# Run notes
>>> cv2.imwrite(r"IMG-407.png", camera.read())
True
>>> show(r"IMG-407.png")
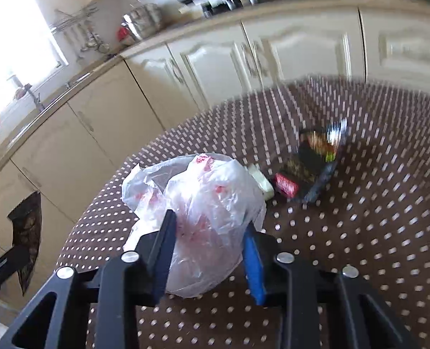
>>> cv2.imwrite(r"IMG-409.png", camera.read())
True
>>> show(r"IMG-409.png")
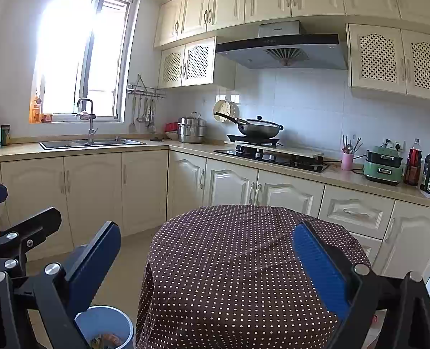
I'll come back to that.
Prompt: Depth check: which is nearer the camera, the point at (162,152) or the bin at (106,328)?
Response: The bin at (106,328) is nearer the lens.

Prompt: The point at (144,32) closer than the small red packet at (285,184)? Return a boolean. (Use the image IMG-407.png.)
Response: False

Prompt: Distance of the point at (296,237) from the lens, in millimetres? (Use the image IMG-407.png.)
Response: The camera is 145 mm from the point at (296,237).

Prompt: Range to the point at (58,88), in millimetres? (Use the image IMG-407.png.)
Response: The depth is 1242 mm.

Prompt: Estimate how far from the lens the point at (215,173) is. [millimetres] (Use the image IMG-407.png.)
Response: It's about 116 mm away.

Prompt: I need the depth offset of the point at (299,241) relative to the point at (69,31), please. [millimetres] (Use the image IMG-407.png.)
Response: Depth difference is -1005 mm.

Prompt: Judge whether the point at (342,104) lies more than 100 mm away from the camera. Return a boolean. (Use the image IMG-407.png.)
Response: True

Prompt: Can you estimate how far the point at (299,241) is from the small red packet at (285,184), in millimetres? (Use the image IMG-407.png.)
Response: Looks like 49 mm.

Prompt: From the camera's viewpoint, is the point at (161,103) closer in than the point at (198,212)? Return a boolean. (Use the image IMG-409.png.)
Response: False

